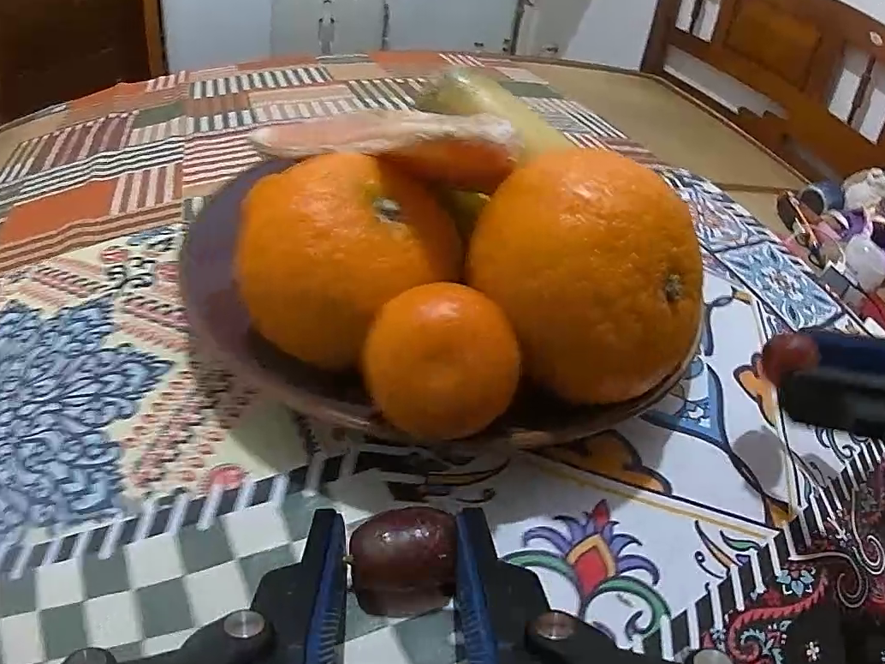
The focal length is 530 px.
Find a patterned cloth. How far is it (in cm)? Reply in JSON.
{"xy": [0, 423], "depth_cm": 14.7}
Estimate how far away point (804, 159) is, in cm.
95.9
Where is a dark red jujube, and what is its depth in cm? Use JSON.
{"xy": [401, 546], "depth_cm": 11.3}
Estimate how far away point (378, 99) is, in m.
0.84
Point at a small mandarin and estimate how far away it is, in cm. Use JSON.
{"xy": [441, 358], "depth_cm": 10.5}
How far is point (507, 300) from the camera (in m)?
0.12
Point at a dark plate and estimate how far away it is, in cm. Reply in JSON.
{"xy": [222, 319], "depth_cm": 15.3}
